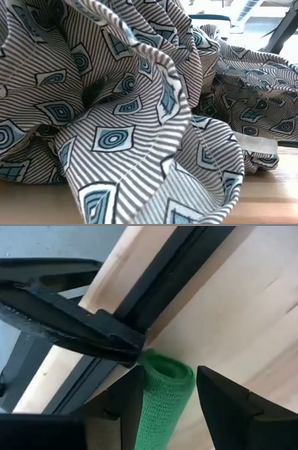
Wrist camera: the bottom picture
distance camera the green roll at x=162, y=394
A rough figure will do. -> 0.11 m
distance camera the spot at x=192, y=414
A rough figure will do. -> 0.14 m
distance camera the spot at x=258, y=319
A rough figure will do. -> 0.11 m
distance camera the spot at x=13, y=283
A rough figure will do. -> 0.10 m
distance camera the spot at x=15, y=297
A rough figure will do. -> 0.09 m
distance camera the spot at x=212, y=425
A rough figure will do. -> 0.08 m
